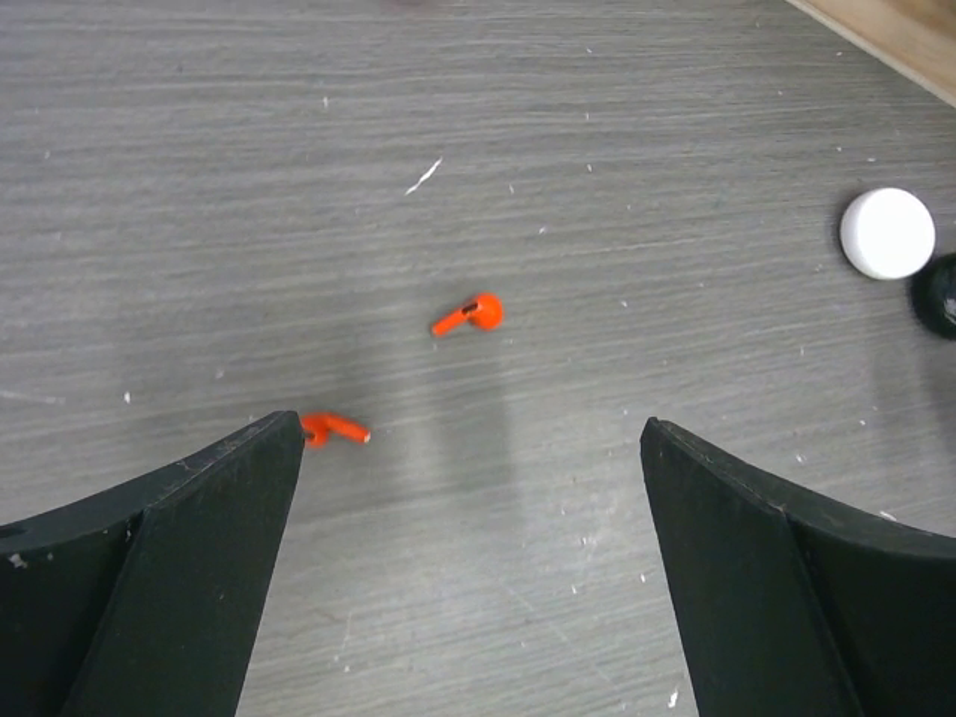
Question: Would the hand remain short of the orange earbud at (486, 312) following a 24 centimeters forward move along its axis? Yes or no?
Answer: no

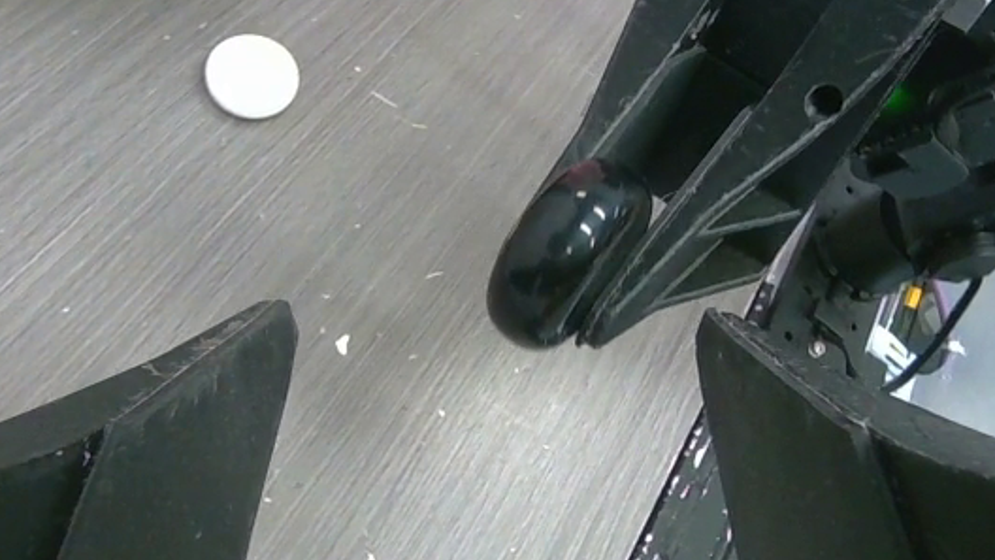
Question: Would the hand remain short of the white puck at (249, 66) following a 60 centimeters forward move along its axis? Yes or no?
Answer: no

